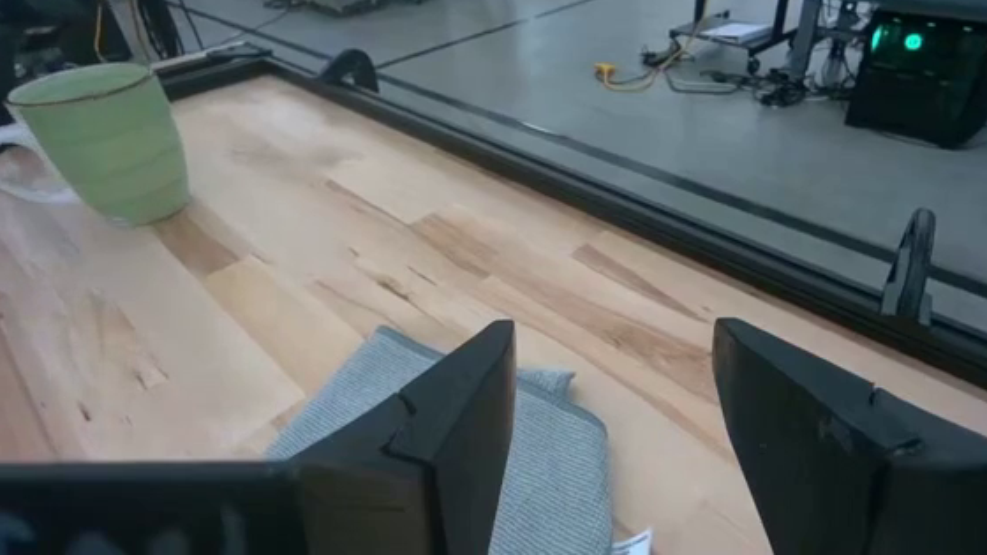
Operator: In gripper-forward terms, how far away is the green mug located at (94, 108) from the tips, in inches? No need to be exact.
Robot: Roughly 11 in
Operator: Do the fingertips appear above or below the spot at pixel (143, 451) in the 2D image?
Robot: Above
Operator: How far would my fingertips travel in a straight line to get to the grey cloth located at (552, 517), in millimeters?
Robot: Roughly 150 mm
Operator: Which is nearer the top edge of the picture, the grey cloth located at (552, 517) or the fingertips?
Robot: The fingertips
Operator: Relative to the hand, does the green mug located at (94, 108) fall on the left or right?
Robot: Left
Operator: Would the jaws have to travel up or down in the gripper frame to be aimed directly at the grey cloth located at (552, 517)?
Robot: Down
